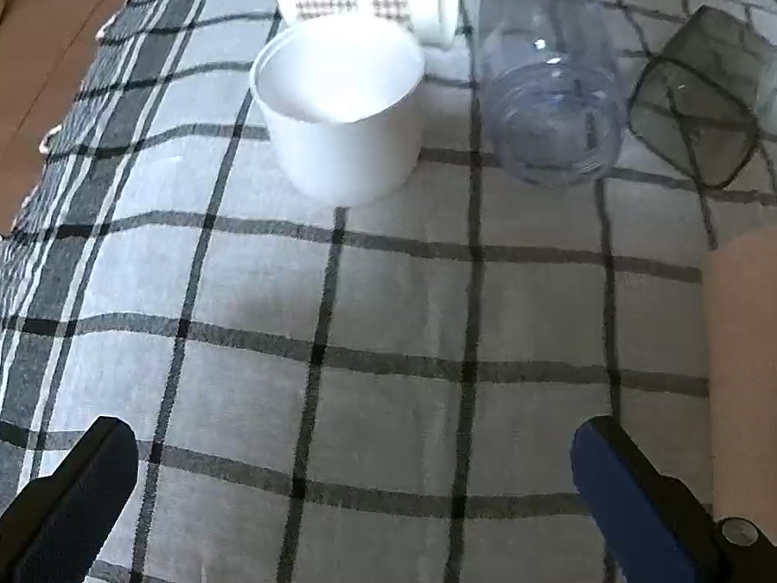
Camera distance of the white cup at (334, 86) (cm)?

about 21 cm

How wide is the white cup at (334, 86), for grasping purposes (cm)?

about 6 cm

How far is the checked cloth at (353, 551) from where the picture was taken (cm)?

about 17 cm

